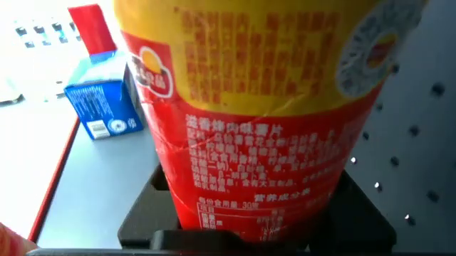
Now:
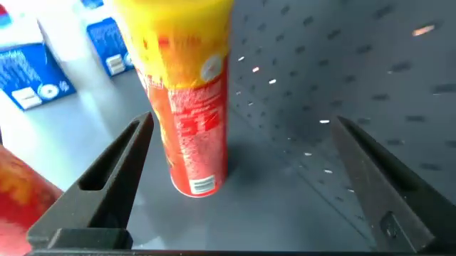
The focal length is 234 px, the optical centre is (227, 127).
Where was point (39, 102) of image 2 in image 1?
[107, 134]
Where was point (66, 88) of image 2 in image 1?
[134, 125]
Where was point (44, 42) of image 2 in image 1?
[123, 80]
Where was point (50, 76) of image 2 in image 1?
[121, 112]
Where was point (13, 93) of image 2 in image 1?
[88, 123]
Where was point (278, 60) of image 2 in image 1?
[399, 161]
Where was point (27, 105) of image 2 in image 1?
[97, 136]
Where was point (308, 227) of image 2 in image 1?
out of view
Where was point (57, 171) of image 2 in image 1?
[90, 218]
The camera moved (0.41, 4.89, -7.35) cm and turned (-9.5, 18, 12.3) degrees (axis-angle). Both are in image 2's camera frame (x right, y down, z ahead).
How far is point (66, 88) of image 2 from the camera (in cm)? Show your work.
Match in image 1: (134, 125)
Lens distortion: small
With the camera's turn undone = (134, 125) rotated by (9.5, -18, -12.3) degrees = (30, 115)
Disparity in x = 30 - 66 = -36 px
Pixels from centre = 30 - 227 = -197 px
Depth = (focal length × move right - pixels from centre × move ahead) / disparity = (234 × 0.41 - (-197) × (-7.35)) / (-36) = (95.94 - 1447.95) / (-36) = -1352.01 / (-36) = 37.6 cm
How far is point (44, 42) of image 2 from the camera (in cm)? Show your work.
Match in image 1: (123, 80)
Lens distortion: small
With the camera's turn undone = (123, 80) rotated by (9.5, -18, -12.3) degrees = (-7, 61)
Disparity in x = -7 - 44 = -51 px
Pixels from centre = -7 - 227 = -234 px
Depth = (focal length × move right - pixels from centre × move ahead) / disparity = (234 × 0.41 - (-234) × (-7.35)) / (-51) = (95.94 - 1719.9) / (-51) = -1623.96 / (-51) = 31.8 cm
